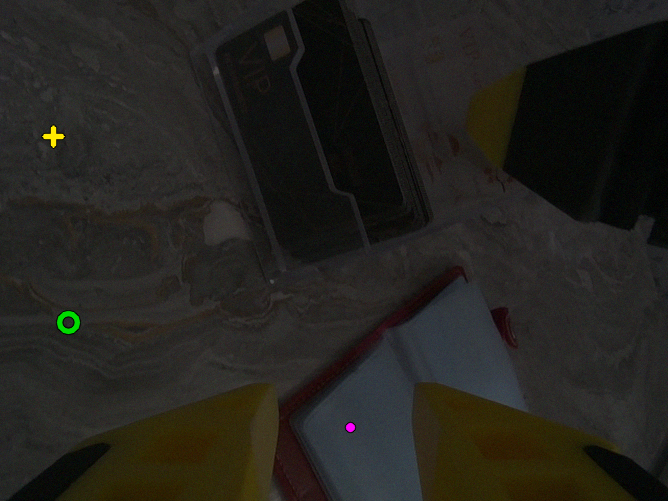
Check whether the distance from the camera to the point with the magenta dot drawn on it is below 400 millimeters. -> Yes.
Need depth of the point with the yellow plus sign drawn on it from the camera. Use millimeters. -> About 132 millimeters.
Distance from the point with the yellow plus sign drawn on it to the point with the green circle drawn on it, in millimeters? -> About 61 millimeters.
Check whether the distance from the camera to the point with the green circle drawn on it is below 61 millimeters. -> No.
